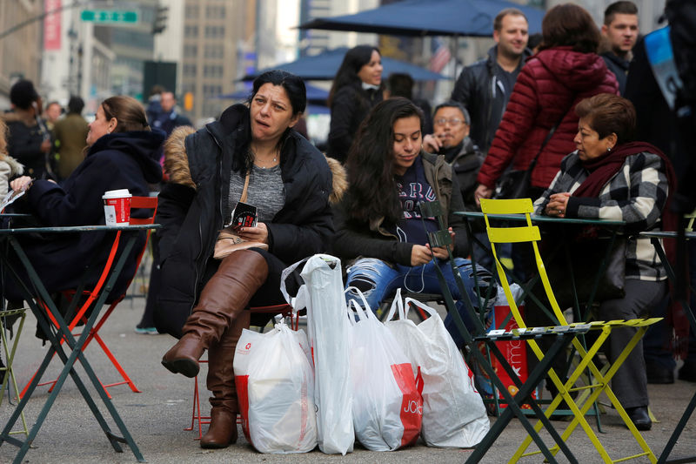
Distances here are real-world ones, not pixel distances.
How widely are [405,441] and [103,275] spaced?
58.4 inches

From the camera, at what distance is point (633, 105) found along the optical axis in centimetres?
1150

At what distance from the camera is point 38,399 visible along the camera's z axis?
12.1 m

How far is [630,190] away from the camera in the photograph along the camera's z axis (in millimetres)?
11055

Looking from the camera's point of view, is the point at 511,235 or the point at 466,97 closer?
the point at 511,235

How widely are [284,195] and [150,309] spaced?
7001 mm

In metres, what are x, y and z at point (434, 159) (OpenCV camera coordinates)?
(0.48, -0.40, 12.38)

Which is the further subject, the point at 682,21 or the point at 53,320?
the point at 53,320

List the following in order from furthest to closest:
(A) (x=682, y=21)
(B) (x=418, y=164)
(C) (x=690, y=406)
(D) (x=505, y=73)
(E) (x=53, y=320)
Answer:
(D) (x=505, y=73)
(B) (x=418, y=164)
(E) (x=53, y=320)
(C) (x=690, y=406)
(A) (x=682, y=21)

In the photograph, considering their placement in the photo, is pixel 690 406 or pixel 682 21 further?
pixel 690 406

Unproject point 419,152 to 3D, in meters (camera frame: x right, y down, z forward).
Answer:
(0.40, -0.44, 12.41)

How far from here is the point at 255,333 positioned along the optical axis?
945 cm

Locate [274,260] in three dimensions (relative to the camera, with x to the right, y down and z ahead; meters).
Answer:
(-0.33, 0.13, 10.03)

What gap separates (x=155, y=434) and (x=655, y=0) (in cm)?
4280

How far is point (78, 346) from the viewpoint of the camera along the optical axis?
895 cm

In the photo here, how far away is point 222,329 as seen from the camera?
927 centimetres

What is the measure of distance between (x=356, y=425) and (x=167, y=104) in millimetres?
20404

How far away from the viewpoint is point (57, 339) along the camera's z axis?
8961 mm

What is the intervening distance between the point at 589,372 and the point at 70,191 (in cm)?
294

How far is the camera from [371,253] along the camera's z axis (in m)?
11.8

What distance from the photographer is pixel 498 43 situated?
16.7 meters

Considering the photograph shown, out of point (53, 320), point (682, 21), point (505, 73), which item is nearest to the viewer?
point (682, 21)

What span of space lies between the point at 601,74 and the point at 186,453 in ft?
16.7
